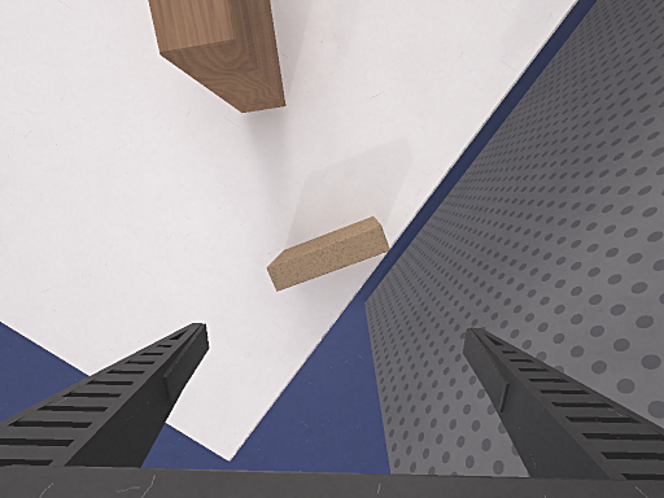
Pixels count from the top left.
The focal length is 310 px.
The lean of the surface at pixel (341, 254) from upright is 90°.
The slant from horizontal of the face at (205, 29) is 0°.
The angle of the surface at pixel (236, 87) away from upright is 0°.
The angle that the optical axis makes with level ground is 78°.
